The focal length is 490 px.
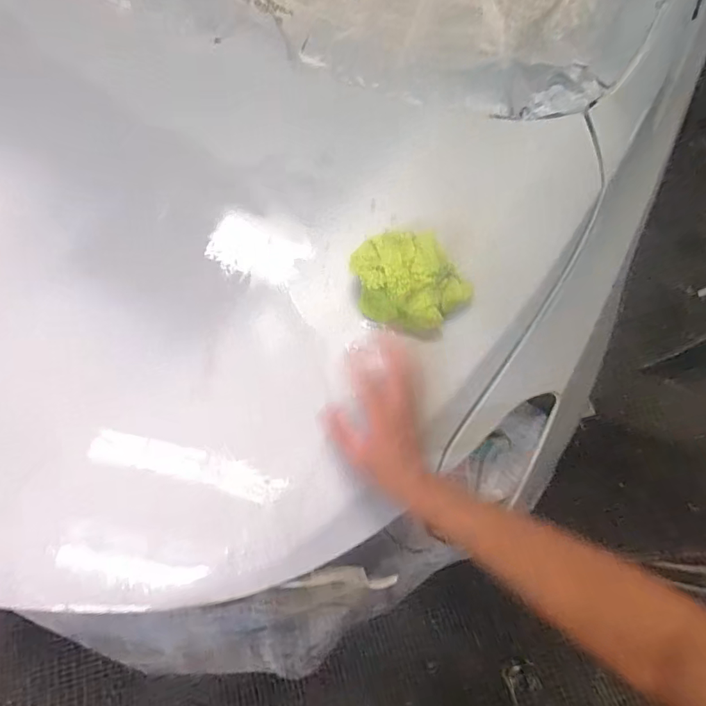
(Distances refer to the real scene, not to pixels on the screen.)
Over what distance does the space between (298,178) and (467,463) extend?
0.465 metres

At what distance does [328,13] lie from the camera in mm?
712

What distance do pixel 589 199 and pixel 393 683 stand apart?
114.6 cm

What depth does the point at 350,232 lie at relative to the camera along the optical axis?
0.623 metres

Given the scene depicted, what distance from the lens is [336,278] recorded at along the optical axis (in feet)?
1.986

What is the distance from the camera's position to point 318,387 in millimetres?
568

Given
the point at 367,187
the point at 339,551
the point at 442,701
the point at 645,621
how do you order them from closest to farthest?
1. the point at 645,621
2. the point at 339,551
3. the point at 367,187
4. the point at 442,701

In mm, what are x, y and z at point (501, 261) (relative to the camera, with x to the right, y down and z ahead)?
(185, -114, 606)

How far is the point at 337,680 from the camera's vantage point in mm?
1159

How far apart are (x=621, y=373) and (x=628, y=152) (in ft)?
3.593

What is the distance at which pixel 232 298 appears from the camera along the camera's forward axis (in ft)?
1.985

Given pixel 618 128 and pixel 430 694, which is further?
pixel 430 694

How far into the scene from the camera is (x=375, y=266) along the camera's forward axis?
538mm

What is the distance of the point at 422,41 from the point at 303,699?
1.326 meters

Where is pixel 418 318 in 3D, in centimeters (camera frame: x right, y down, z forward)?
(7.4, -3.9, 55.5)

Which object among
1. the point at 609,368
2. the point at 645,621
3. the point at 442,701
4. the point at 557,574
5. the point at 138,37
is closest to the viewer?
the point at 645,621

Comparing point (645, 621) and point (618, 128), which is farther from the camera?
point (618, 128)

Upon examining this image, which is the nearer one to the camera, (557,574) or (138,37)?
(557,574)

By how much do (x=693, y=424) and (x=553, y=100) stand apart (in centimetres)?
107.6

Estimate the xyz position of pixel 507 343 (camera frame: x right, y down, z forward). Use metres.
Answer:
(0.191, -0.012, 0.603)

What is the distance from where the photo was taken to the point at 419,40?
674mm

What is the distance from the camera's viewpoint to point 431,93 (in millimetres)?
674

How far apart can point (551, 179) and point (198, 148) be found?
46.8 cm
